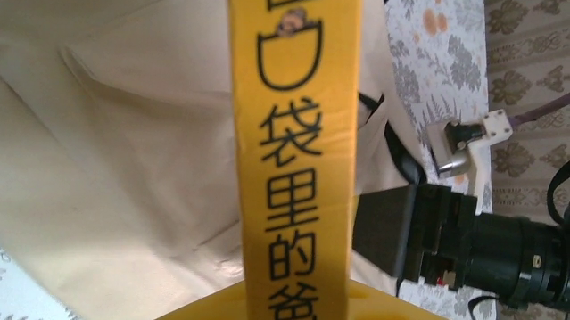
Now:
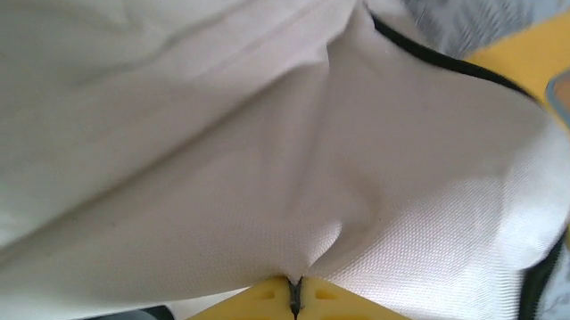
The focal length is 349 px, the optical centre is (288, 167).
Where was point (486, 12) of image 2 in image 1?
[438, 111]
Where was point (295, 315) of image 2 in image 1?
on the gripper
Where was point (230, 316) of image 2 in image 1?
on the gripper
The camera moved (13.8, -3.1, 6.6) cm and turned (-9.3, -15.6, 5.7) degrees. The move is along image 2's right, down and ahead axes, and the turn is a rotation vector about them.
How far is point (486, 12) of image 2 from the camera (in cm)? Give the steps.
Same point in image 1: (438, 111)
Lens distortion: small
Without the rotation = (438, 111) rotated by (9.3, 15.6, -5.7) degrees = (569, 10)
Disparity in x = 569 - 486 = 83 px
Pixels from centre = 569 - 288 = 281 px
Depth = (focal length * move right - pixels from centre * move ahead) / disparity = (349 * 13.8 - 281 * 6.6) / 83 = (4816.2 - 1854.6) / 83 = 2961.6 / 83 = 35.7 cm
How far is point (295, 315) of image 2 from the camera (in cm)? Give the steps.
Same point in image 1: it moves with the camera, so can't triangulate
Estimated depth ≈ 7.0 cm
